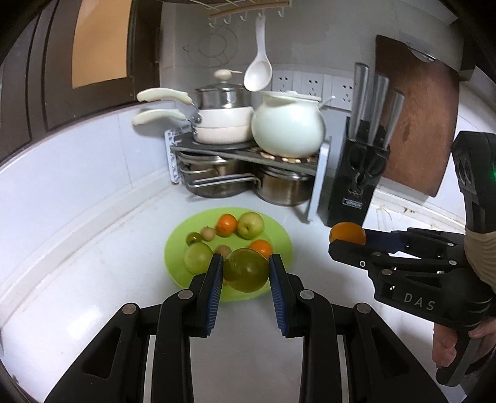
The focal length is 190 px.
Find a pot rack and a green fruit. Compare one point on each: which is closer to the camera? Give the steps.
Pot rack: pixel (248, 155), depth ≈ 38.4 cm
Green fruit: pixel (246, 270), depth ≈ 10.7 cm
Comparison: 10.7 < 38.4
Closer: green fruit
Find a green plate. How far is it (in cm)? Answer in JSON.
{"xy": [280, 248], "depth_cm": 32.4}
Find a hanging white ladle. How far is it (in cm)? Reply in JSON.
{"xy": [258, 74], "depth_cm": 36.5}
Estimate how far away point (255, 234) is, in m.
0.340
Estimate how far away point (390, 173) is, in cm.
39.9
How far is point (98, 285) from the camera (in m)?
0.246
